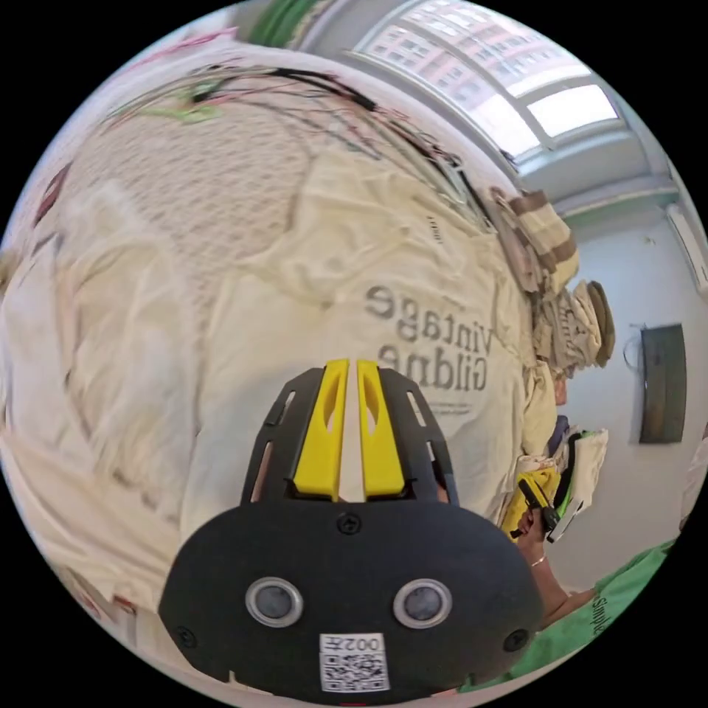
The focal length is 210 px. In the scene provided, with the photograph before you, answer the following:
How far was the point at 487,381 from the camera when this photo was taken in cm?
40.0

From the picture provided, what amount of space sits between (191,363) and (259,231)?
6.94 inches

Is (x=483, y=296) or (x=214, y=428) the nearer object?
(x=214, y=428)

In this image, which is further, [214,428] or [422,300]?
[422,300]

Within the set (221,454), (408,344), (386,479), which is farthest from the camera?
(408,344)

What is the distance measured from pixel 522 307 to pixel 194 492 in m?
0.91

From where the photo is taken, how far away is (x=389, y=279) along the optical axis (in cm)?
29.1

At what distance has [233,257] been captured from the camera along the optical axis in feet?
0.66

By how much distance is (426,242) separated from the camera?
333 mm

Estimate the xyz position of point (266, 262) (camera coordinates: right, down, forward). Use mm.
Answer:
(-109, -117, 220)

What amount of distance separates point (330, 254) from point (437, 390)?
0.856 ft

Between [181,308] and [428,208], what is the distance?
471mm

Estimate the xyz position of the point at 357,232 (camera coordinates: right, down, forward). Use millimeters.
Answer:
(0, -192, 278)

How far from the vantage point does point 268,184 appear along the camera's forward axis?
0.711 ft

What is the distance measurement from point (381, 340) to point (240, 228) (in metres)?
0.24

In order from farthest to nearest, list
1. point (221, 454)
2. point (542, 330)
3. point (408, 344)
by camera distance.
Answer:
point (542, 330)
point (408, 344)
point (221, 454)

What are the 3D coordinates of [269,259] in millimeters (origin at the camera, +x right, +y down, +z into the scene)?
(-107, -123, 222)

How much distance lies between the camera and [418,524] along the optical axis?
44 mm

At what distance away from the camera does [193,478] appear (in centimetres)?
14.7

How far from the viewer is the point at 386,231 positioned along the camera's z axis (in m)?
0.30

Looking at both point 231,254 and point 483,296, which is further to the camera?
point 483,296

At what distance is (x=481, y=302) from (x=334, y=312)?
1.182 feet

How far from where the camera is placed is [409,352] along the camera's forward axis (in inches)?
11.73
